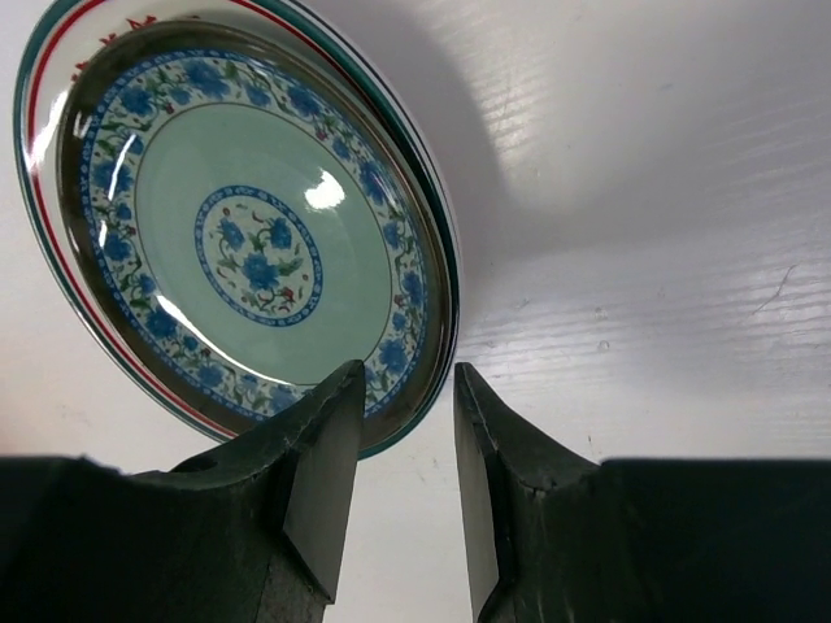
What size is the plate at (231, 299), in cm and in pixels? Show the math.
Actual size ~ 15.6 cm
Edge pixels: (70, 93), (442, 382)
Size in the image = sqrt((442 - 70)**2 + (382 - 93)**2) = 471 px
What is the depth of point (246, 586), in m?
0.065
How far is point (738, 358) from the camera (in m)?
0.158
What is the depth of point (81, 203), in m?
0.190
